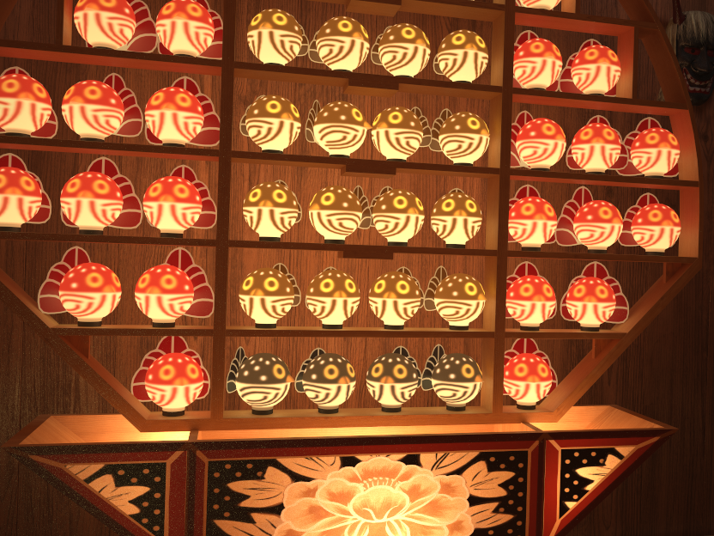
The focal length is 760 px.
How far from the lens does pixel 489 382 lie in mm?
2047

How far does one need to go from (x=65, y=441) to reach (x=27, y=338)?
60 cm

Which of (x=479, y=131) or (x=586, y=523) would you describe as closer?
(x=479, y=131)

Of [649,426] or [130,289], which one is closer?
[649,426]

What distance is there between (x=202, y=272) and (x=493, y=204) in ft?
2.60

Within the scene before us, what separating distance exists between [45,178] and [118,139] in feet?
0.81

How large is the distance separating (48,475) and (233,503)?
403 mm

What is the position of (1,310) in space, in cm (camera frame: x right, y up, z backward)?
(-108, -13, -242)

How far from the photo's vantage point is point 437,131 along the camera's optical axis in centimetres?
209

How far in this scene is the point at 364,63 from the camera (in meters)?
2.59

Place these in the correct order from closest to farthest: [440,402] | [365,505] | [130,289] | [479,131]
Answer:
1. [365,505]
2. [479,131]
3. [130,289]
4. [440,402]

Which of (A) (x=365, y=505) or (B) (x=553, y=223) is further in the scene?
(B) (x=553, y=223)

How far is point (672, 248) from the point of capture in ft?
9.13

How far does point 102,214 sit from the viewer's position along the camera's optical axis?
186 cm

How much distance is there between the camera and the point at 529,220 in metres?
2.02

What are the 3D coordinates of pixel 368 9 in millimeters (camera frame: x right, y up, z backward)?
(31, 685, -2016)

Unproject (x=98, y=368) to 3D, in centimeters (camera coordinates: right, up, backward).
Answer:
(-62, -24, -190)

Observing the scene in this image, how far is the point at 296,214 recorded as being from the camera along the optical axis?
6.44 ft

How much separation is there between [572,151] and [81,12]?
4.32ft

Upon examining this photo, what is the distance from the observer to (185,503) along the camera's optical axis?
1.77m

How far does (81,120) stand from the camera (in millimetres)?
1848

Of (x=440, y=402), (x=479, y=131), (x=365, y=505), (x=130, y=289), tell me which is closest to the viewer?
(x=365, y=505)

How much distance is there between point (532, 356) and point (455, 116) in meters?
0.69
